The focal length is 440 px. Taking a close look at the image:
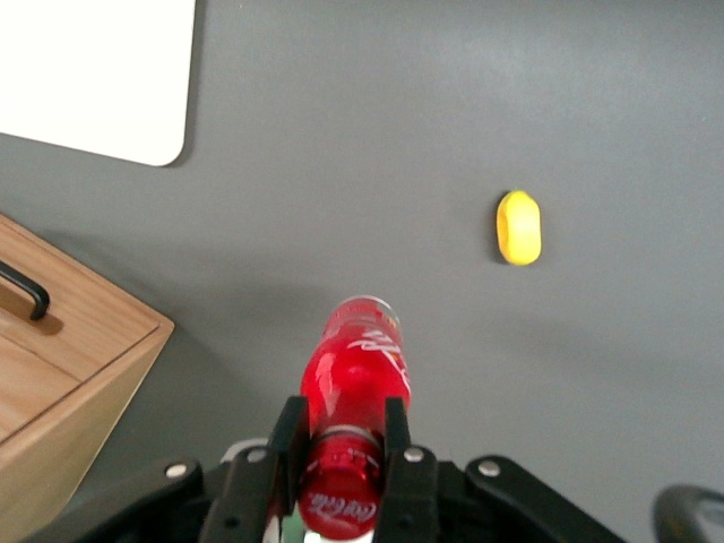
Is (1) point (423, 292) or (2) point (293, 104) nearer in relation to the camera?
(2) point (293, 104)

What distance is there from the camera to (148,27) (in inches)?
18.62

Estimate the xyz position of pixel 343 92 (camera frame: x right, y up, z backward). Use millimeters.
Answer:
(-27, 202, -489)

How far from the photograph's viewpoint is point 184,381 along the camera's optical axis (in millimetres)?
599

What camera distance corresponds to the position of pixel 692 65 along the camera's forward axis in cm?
47.2

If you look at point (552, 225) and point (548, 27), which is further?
point (552, 225)

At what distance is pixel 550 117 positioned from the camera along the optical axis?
491 millimetres

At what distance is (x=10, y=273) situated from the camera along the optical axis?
431 mm

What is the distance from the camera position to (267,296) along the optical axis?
56.0 centimetres

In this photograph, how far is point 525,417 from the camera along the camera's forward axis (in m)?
0.602

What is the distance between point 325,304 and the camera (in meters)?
0.561

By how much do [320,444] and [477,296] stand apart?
1.464 ft

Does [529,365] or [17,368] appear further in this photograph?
[529,365]

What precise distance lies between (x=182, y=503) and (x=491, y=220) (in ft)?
1.582

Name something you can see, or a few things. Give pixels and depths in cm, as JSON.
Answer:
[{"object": "bottle", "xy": [354, 389], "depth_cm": 16.7}]

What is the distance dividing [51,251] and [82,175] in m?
0.105

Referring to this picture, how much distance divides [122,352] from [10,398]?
0.121 meters

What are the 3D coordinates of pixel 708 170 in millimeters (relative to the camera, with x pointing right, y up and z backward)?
(398, 119, -503)
